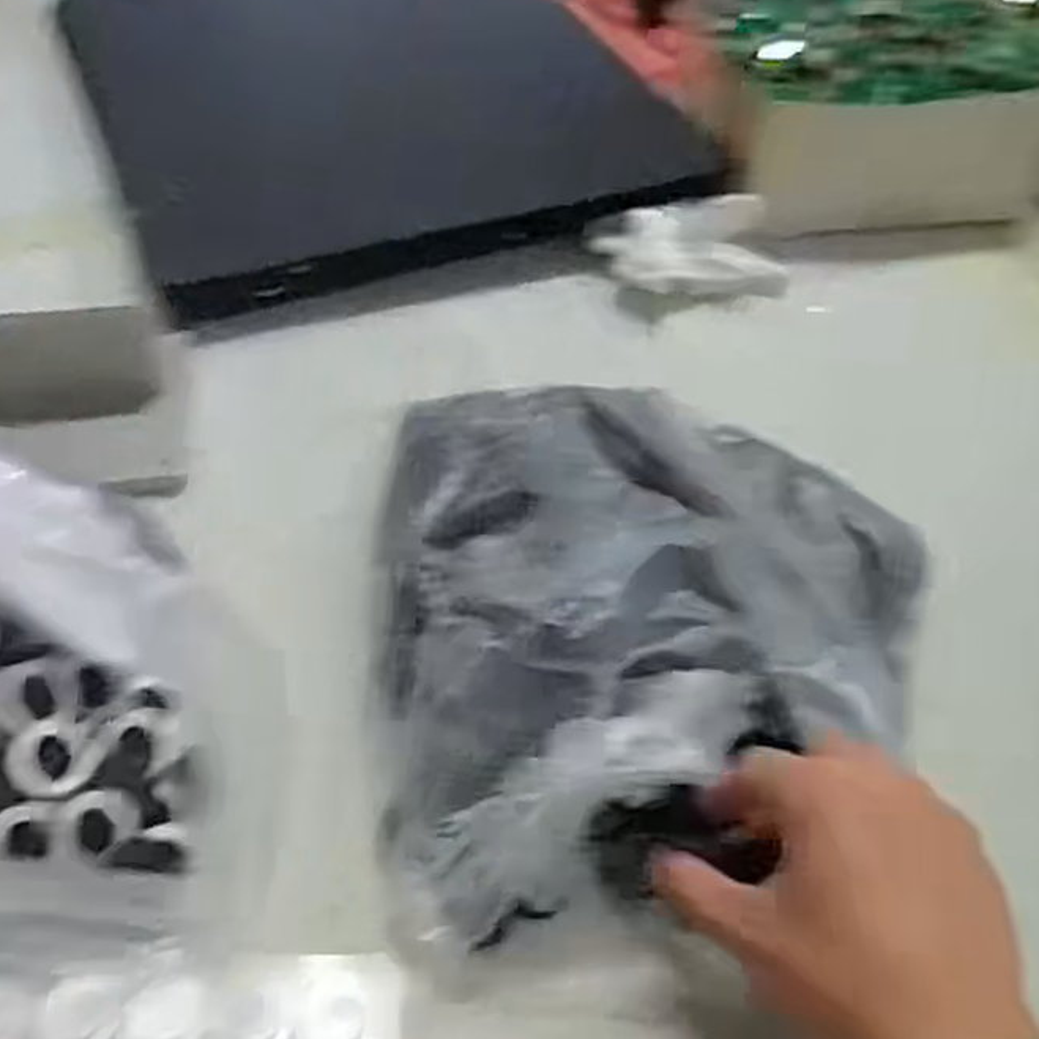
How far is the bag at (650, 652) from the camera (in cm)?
51.5
